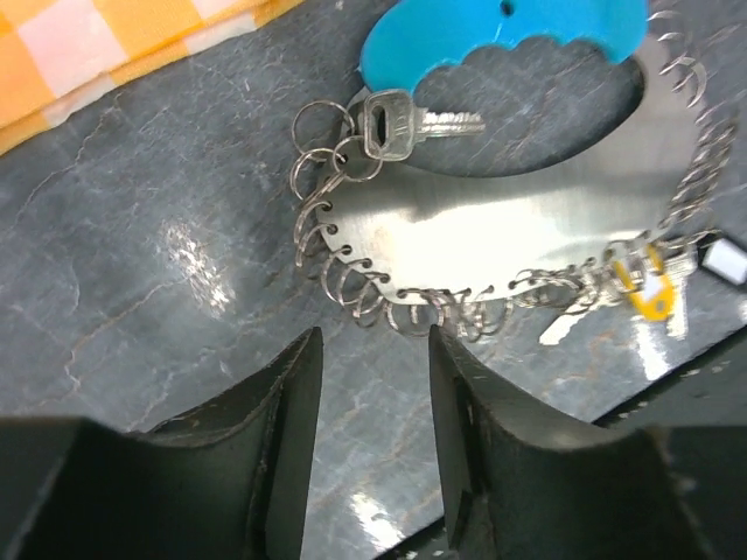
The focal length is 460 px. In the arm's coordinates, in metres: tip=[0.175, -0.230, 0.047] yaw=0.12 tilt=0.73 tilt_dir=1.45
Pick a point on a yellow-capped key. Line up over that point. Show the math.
Yellow-capped key: pixel (651, 300)
Going straight down, the gripper lands at: (355, 310)
Offset right in the picture ~ 0.142 m
Offset up in the picture ~ -0.003 m
Picture right, in the arm's axes = (cos(yaw), sin(yaw)) = (cos(0.12), sin(0.12)) = (0.993, 0.120)
Picture up, in the arm's axes = (-sin(yaw), cos(yaw)) = (-0.120, 0.993)
Move = offset right * picture right + offset up * picture up = 0.142 * (0.993, 0.120) + (-0.003) * (-0.120, 0.993) = (0.141, 0.014) m
Goal = tip + move = (0.175, -0.230) + (0.141, 0.014) = (0.316, -0.216) m
Distance to move = sqrt(0.141**2 + 0.014**2) = 0.142 m
Lined up to begin with (within 0.02 m)? 0.142 >= 0.02, so no
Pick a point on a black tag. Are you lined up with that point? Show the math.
Black tag: pixel (721, 256)
Going straight down, the gripper lands at: (355, 310)
Offset right in the picture ~ 0.183 m
Offset up in the picture ~ 0.017 m
Picture right, in the arm's axes = (cos(yaw), sin(yaw)) = (cos(0.12), sin(0.12)) = (0.993, 0.120)
Picture up, in the arm's axes = (-sin(yaw), cos(yaw)) = (-0.120, 0.993)
Move = offset right * picture right + offset up * picture up = 0.183 * (0.993, 0.120) + 0.017 * (-0.120, 0.993) = (0.180, 0.039) m
Goal = tip + move = (0.175, -0.230) + (0.180, 0.039) = (0.355, -0.191) m
Distance to move = sqrt(0.180**2 + 0.039**2) = 0.184 m
Lined up (within 0.02 m)? 0.184 >= 0.02, so no
